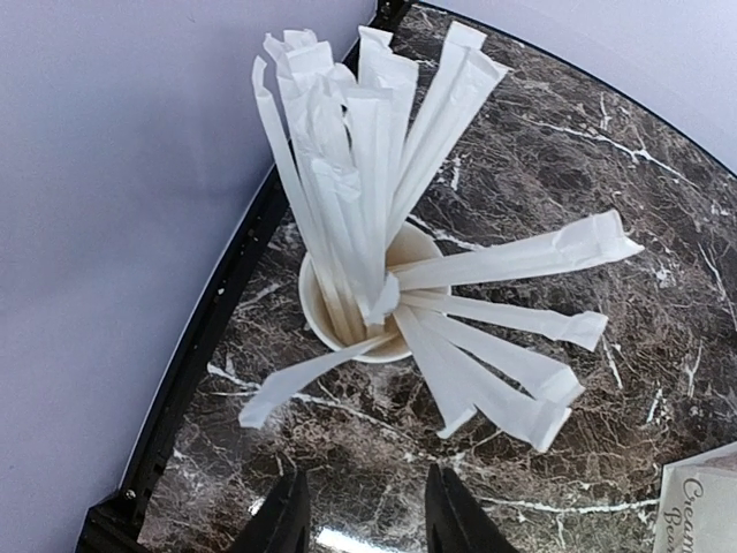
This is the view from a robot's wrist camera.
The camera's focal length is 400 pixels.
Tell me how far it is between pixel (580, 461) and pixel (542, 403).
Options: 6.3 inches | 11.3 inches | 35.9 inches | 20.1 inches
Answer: 11.3 inches
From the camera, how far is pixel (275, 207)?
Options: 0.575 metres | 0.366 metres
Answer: 0.366 metres
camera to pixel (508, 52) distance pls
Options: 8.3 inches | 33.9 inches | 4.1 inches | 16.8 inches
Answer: 16.8 inches
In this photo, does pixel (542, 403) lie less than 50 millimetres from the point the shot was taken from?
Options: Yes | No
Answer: No
